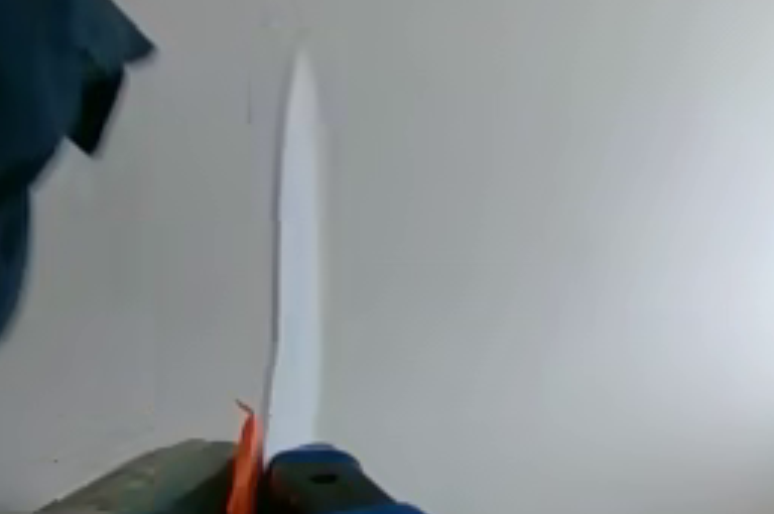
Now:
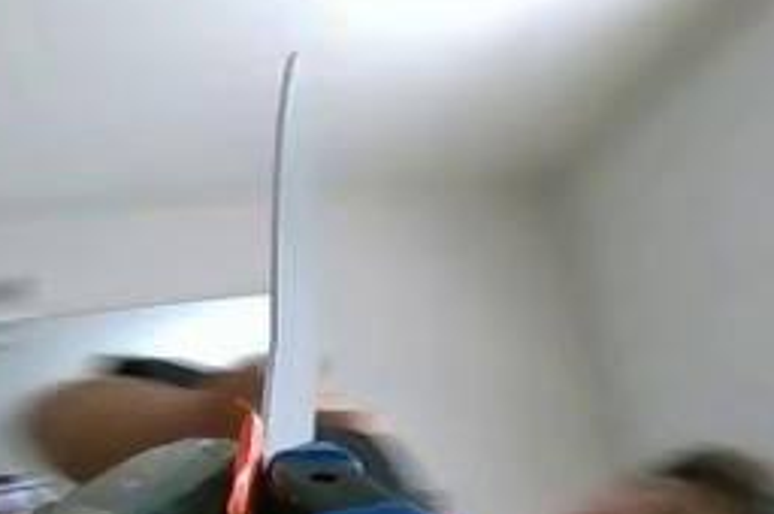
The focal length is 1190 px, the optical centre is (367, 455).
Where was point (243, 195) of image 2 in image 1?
out of view
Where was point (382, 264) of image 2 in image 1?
out of view
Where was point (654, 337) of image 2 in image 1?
out of view
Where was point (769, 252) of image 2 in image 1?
out of view
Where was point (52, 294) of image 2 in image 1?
out of view
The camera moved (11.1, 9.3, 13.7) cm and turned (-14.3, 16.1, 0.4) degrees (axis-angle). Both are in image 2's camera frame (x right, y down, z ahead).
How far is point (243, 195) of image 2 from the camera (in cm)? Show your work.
Match in image 1: out of view, so can't triangulate
Depth by eye ≈ 245.5 cm
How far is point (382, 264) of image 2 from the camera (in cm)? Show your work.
Match in image 1: out of view, so can't triangulate
Depth by eye ≈ 257.0 cm
